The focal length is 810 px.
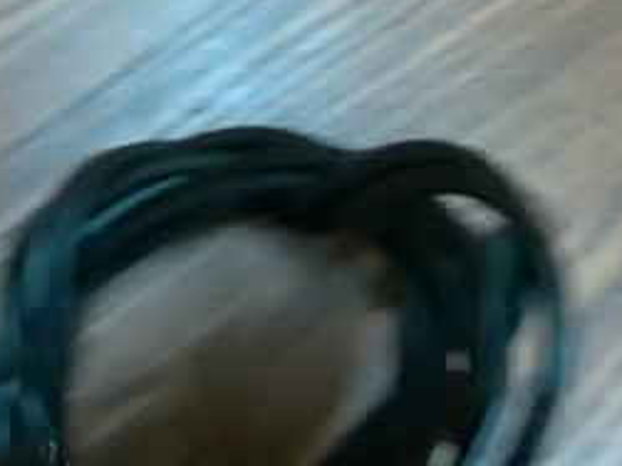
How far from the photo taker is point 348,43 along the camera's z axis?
0.604 feet

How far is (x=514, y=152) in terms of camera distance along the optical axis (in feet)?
0.613

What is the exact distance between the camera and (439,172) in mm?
178

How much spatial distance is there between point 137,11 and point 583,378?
0.133 meters

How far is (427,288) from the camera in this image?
18.1 centimetres

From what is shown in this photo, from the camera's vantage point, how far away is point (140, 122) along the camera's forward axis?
182mm

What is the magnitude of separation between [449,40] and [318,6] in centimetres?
3.2

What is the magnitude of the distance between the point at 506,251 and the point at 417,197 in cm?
2.5

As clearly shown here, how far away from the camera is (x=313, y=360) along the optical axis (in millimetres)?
184

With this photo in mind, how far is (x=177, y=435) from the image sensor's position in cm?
18.3

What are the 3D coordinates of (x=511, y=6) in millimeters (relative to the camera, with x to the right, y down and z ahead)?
(48, -54, 187)

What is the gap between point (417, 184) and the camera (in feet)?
0.579

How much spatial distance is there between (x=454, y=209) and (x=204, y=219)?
0.056 metres

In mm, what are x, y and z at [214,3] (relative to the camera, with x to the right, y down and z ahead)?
(-21, -51, 182)

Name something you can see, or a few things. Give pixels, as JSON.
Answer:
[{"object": "cables", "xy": [283, 164]}]
